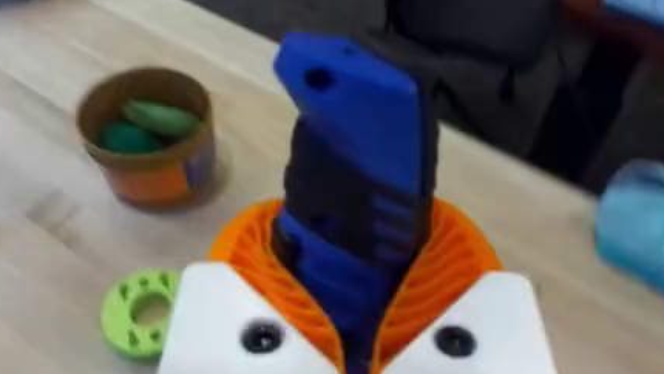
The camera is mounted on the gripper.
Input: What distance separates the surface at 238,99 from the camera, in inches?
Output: Looks like 29.6 inches.
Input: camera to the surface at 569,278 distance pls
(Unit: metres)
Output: About 0.609 metres from the camera.
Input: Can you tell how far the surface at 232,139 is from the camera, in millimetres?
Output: 705 millimetres.
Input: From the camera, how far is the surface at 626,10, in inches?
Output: 42.2 inches, roughly.
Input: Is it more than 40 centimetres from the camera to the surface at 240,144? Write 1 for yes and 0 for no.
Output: 1
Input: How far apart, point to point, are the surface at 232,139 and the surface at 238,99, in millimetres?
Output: Estimated: 74 millimetres.
